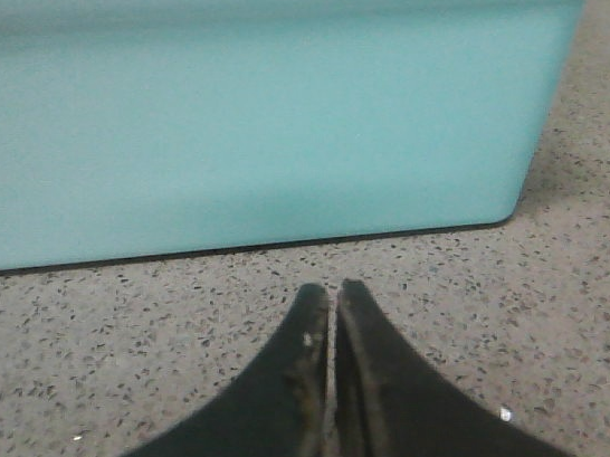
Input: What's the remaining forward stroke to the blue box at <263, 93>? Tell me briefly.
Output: Close to 6.6 cm.
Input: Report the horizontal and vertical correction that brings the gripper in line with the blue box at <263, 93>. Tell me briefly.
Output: Just 1.8 cm to the left and 4.2 cm up.
